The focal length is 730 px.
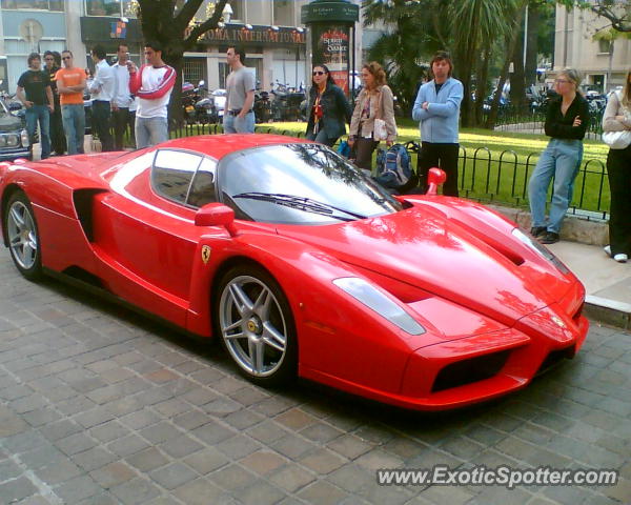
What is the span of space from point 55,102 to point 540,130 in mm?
13688

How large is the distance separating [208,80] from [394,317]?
40.7 meters

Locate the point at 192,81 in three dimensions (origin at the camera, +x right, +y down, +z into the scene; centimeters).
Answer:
(-715, -998, 4241)

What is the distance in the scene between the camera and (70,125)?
1187cm

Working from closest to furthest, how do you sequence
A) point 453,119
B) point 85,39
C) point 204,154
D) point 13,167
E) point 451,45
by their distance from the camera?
point 204,154, point 13,167, point 453,119, point 451,45, point 85,39

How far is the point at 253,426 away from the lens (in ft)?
11.6

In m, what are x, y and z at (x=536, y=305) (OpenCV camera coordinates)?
(1.15, 0.27, 3.76)

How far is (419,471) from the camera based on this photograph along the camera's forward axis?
3125 millimetres

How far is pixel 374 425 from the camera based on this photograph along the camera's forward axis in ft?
11.7

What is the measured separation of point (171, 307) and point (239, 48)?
6251 millimetres

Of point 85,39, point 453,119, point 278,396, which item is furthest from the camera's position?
point 85,39

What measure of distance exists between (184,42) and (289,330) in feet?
47.5

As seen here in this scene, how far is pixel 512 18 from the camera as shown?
67.9 ft

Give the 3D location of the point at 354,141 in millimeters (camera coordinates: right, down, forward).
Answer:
(465, -1308, 8562)

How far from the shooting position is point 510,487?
3.03 metres

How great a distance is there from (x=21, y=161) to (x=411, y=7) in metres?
20.1

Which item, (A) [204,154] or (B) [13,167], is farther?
(B) [13,167]

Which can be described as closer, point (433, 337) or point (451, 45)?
point (433, 337)

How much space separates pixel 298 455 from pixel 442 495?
68 cm

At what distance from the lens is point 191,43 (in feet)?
55.7

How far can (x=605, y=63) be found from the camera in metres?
53.2

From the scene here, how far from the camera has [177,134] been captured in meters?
12.9

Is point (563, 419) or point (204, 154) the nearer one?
point (563, 419)
